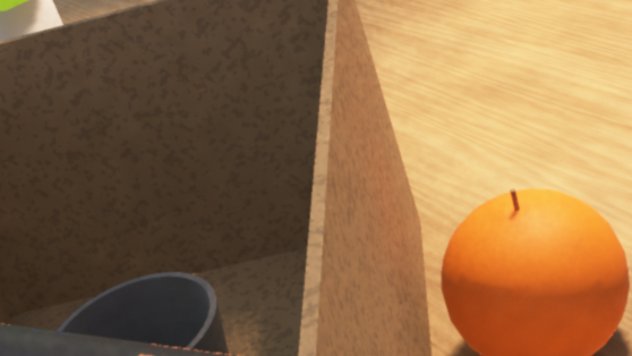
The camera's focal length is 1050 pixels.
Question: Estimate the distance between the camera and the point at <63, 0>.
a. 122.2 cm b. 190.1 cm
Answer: a

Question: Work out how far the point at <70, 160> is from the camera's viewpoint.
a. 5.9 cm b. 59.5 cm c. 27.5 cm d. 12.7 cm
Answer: b

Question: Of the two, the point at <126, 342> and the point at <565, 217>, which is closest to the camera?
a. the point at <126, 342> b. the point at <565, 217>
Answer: a

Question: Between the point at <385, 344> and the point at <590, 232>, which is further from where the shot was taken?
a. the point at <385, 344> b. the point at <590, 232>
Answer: b

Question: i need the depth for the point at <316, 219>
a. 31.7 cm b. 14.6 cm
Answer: a

